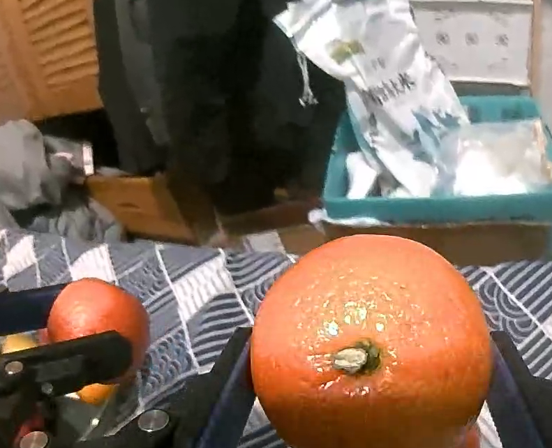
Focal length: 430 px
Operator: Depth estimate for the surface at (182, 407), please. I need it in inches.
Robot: 3in
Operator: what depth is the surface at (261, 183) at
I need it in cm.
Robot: 94cm
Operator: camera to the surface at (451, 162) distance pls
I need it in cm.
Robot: 57cm
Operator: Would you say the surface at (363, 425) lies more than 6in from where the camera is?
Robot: nope
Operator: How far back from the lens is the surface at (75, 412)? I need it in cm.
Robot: 40cm
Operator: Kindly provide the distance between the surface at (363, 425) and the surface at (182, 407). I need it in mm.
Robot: 39mm
